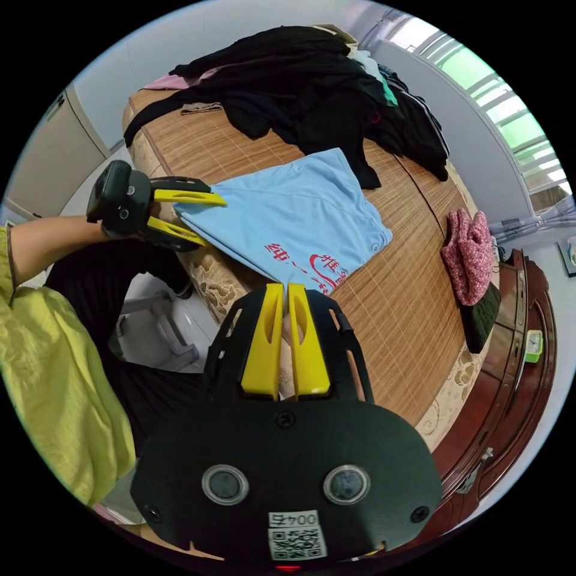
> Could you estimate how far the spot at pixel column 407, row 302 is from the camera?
51.6 cm.
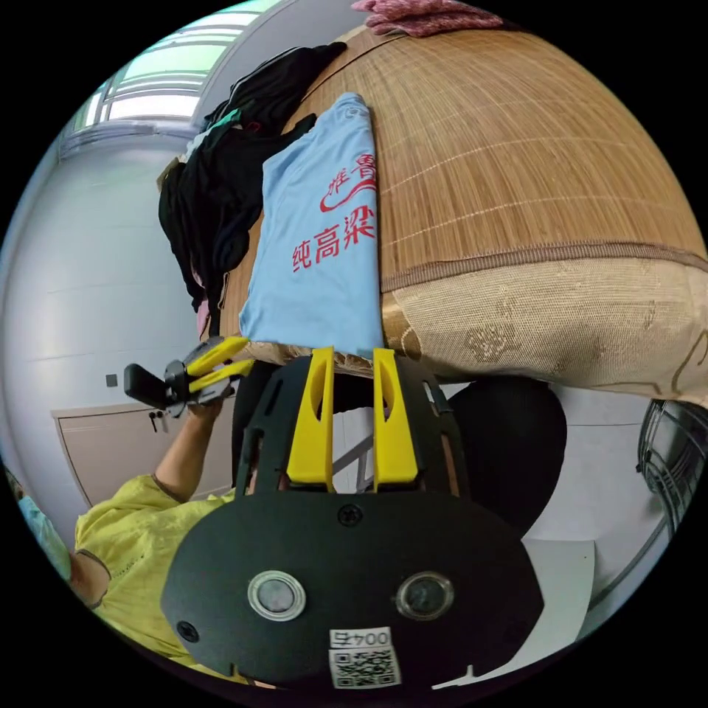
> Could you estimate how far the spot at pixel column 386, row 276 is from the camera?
23.5 cm.
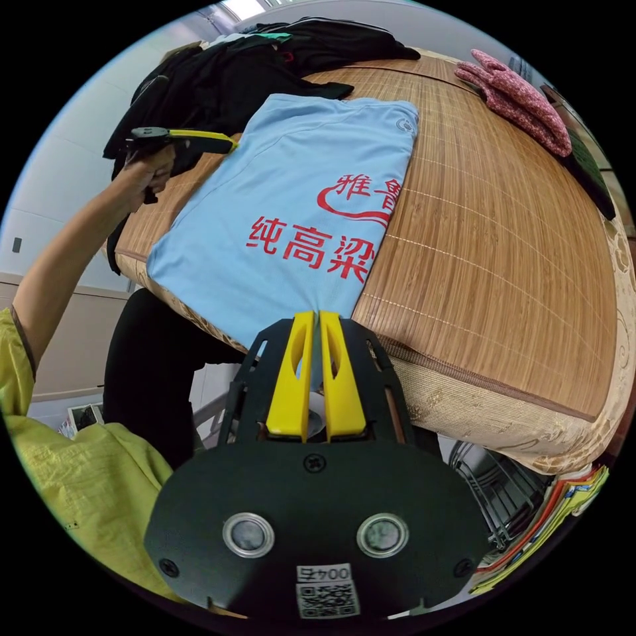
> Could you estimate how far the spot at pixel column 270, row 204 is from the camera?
23.8 cm.
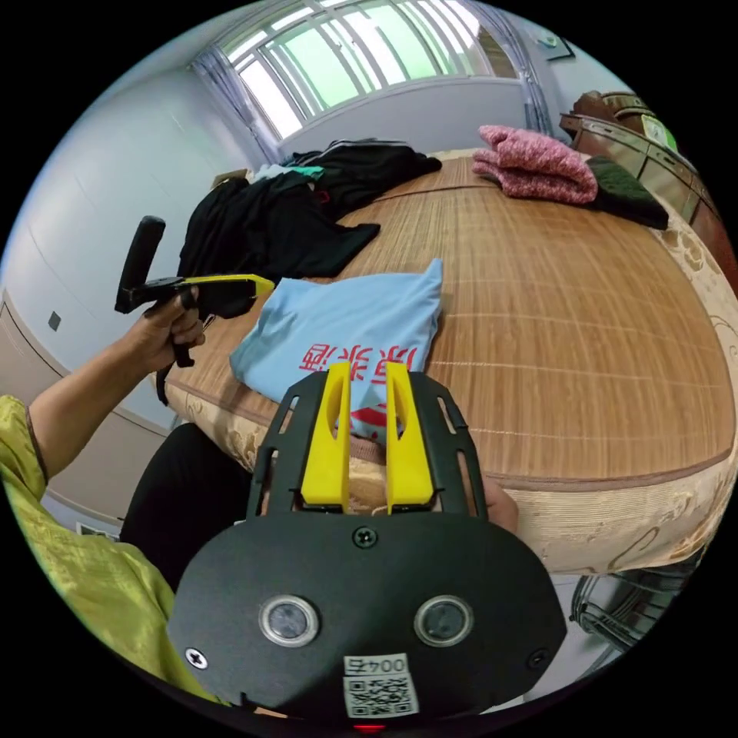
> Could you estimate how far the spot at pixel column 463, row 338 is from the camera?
28.9 cm.
